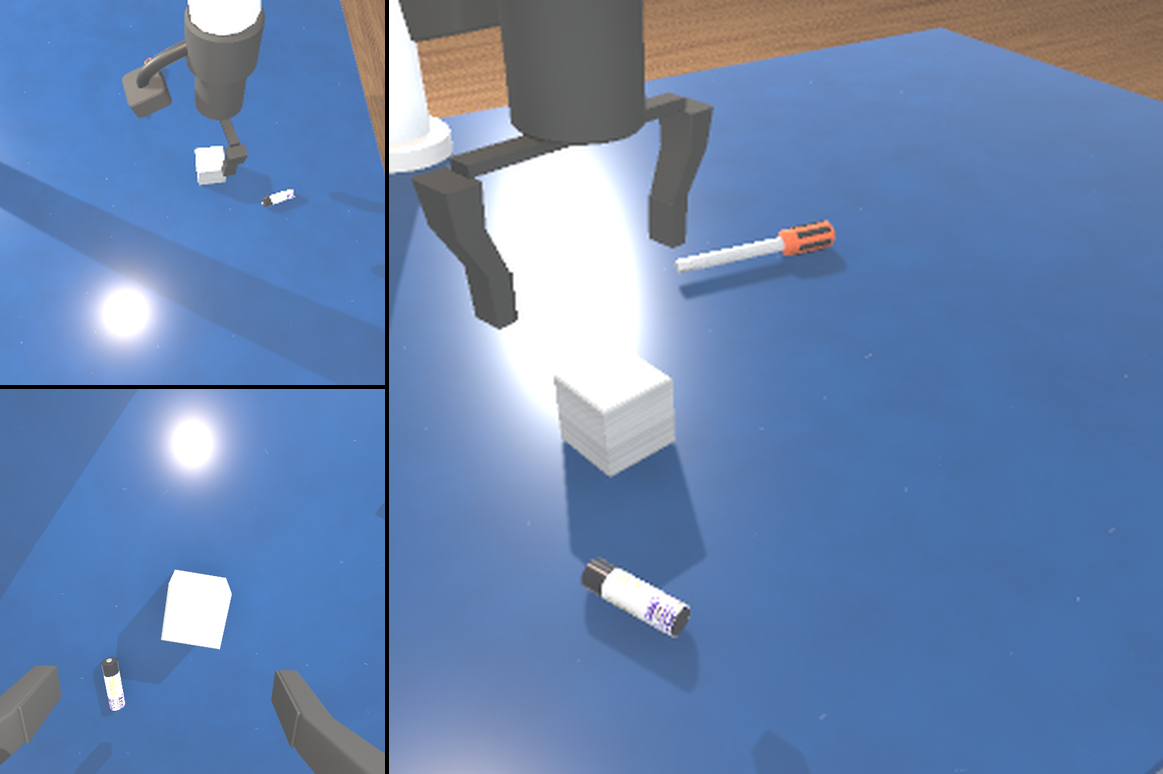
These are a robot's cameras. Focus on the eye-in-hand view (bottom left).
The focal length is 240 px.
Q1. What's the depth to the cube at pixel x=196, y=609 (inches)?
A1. Looks like 7 in.

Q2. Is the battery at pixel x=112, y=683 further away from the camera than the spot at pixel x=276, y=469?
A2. Yes

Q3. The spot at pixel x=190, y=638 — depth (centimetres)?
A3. 17 cm.

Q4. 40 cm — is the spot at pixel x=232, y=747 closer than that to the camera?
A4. Yes

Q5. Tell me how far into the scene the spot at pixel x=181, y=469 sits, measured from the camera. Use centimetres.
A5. The spot at pixel x=181, y=469 sits about 18 cm away.

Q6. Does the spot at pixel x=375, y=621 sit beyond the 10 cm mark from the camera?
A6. Yes

